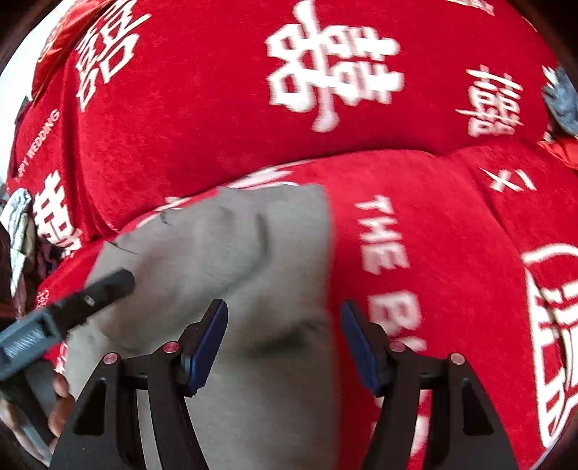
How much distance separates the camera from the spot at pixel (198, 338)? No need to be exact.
8 cm
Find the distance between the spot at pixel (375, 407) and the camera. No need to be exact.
11 cm
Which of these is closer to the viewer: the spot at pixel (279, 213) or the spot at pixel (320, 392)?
the spot at pixel (320, 392)
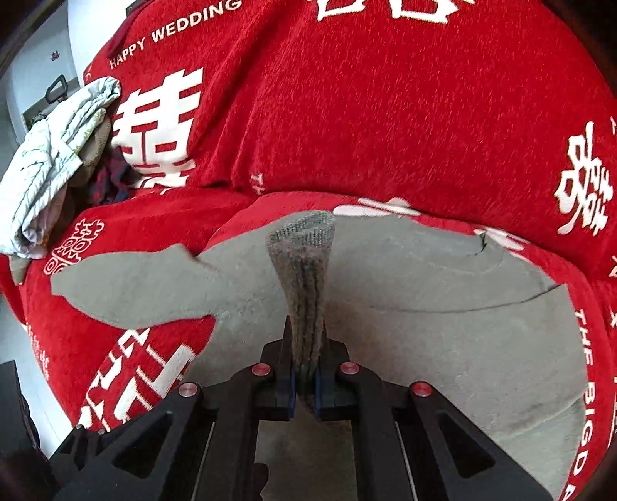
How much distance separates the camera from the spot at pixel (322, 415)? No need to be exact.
7 cm
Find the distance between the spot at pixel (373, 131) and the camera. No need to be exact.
26 cm
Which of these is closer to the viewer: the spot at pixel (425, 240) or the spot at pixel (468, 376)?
the spot at pixel (468, 376)
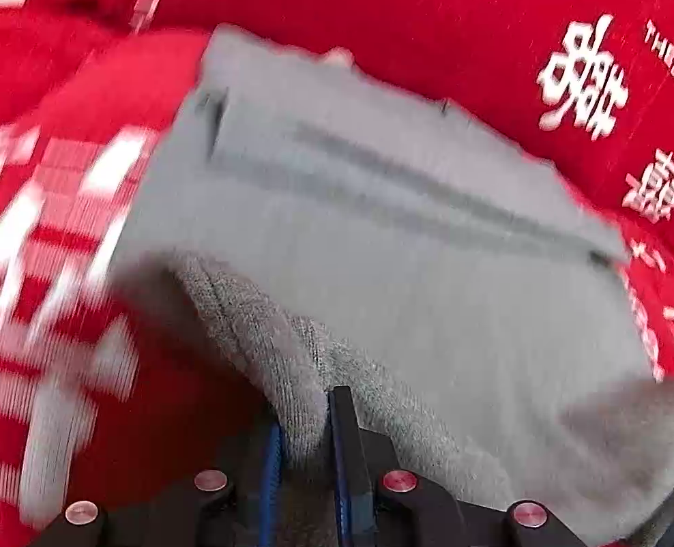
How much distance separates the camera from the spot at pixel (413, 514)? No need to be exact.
7 cm
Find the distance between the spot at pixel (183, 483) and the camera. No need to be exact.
7 cm
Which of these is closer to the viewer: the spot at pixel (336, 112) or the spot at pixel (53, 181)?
the spot at pixel (53, 181)
